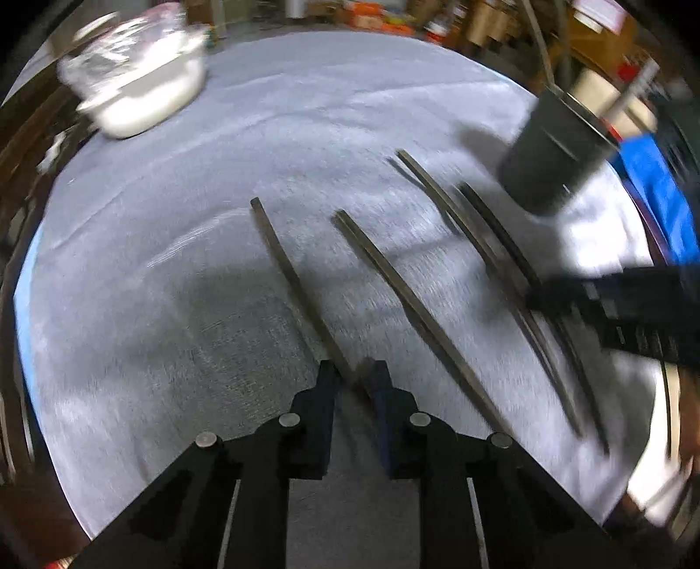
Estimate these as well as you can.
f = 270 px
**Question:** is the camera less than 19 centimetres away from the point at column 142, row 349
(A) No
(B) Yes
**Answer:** (B)

